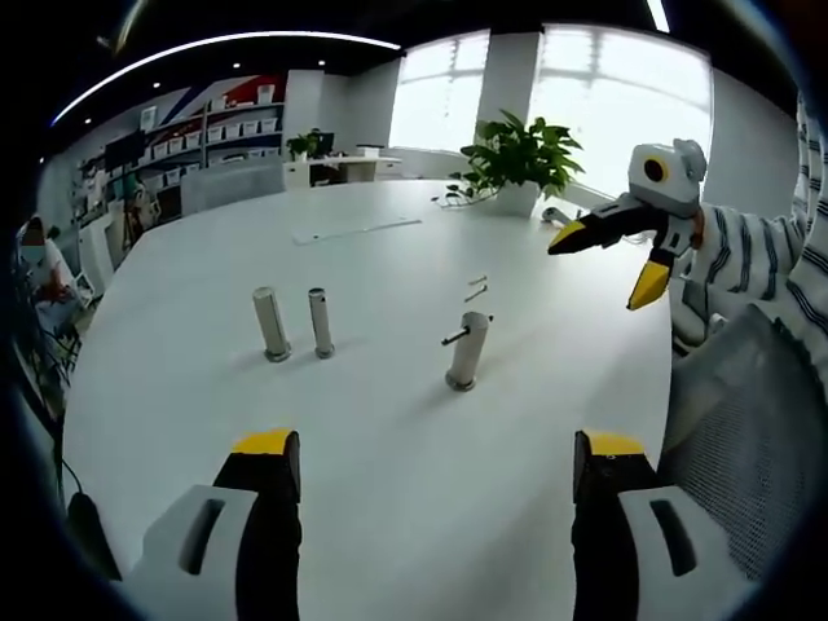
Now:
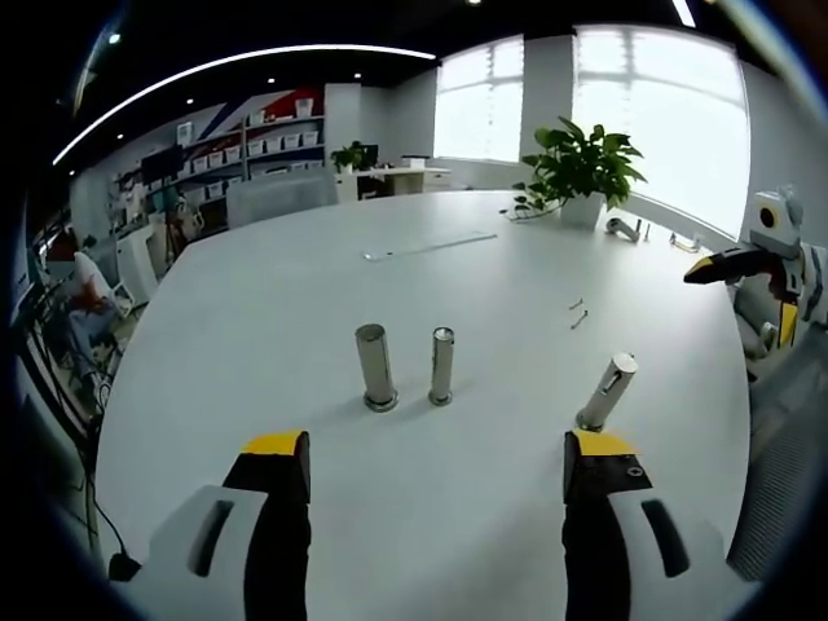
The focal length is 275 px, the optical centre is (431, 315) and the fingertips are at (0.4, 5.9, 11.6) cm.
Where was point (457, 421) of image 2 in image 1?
[337, 371]
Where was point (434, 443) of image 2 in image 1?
[312, 388]
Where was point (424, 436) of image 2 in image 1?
[306, 383]
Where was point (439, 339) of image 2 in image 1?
[313, 297]
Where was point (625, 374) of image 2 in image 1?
[475, 329]
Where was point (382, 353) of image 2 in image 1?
[272, 310]
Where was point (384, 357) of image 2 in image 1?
[274, 314]
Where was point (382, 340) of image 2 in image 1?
[271, 299]
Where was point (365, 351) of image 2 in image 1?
[259, 309]
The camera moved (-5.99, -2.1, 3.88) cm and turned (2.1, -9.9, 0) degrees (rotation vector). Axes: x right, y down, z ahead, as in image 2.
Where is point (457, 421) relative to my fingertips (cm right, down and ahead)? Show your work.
In image 1: (337, 371)
Lens distortion: too large to triangulate
Estimated depth ≈ 18.6 cm
Right of the camera ≈ 1.8 cm
Down from the camera ≈ 7.5 cm
From the fingertips = (right, down, depth) − fingertips = (1.8, 7.5, 18.6) − (0.4, 5.9, 11.6) = (1.4, 1.6, 7.0) cm
Would closing now pinch that exact spot? no
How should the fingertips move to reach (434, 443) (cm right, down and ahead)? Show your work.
In image 1: (312, 388)
Lens distortion: too large to triangulate
Estimated depth ≈ 17.1 cm
Right of the camera ≈ 0.2 cm
Down from the camera ≈ 8.6 cm
From the fingertips = (right, down, depth) − fingertips = (0.2, 8.6, 17.1) − (0.4, 5.9, 11.6) = (-0.2, 2.7, 5.5) cm
Would closing now pinch that exact spot? no
